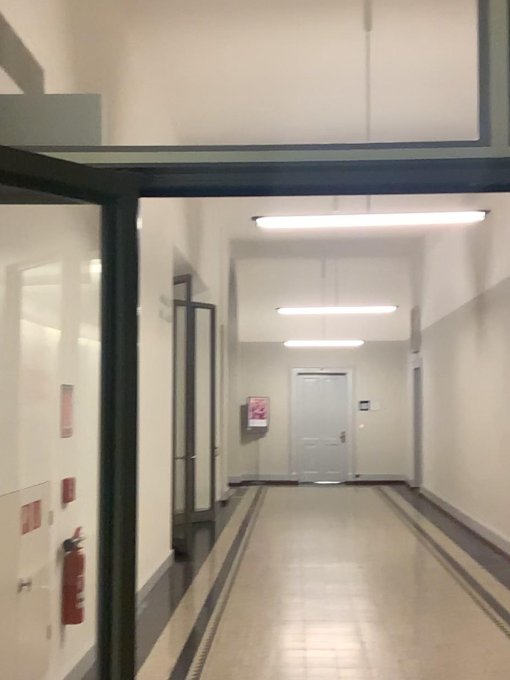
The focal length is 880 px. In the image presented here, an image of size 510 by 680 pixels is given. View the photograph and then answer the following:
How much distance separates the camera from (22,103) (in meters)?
2.10

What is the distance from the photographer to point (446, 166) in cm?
199

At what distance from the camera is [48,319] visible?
181 centimetres

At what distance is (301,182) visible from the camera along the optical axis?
2.00 m

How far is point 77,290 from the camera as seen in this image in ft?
6.12

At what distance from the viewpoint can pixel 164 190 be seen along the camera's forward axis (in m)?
1.94

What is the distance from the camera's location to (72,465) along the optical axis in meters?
1.91

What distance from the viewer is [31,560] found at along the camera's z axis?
173 centimetres
